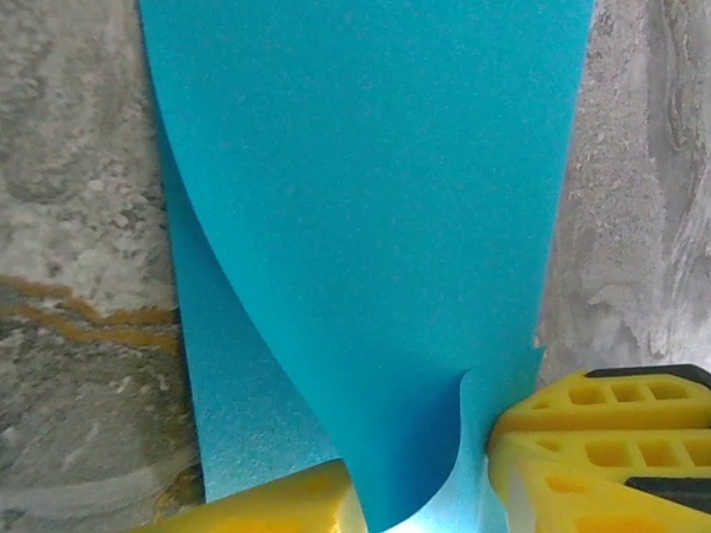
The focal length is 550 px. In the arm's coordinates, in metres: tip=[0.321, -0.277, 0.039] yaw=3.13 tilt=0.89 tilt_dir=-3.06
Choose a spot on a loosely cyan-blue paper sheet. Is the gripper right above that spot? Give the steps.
Loosely cyan-blue paper sheet: at (367, 106)
Spot straight below the gripper: (345, 436)
Gap right in the picture ≈ 0.008 m
Gap up in the picture ≈ 0.061 m
Picture right, in the arm's axes = (cos(yaw), sin(yaw)) = (cos(3.13), sin(3.13)) = (-1.000, 0.012)
Picture up, in the arm's axes = (-sin(yaw), cos(yaw)) = (-0.012, -1.000)
Move = gap right * picture right + gap up * picture up = 0.008 * (-1.000, 0.012) + 0.061 * (-0.012, -1.000) = (-0.009, -0.061) m
Goal = tip + move = (0.321, -0.277) + (-0.009, -0.061) = (0.312, -0.338) m
Length of the move = sqrt((-0.009)^2 + (-0.061)^2) = 0.062 m
Lined up (within 0.02 m)? 0.062 >= 0.02, so no
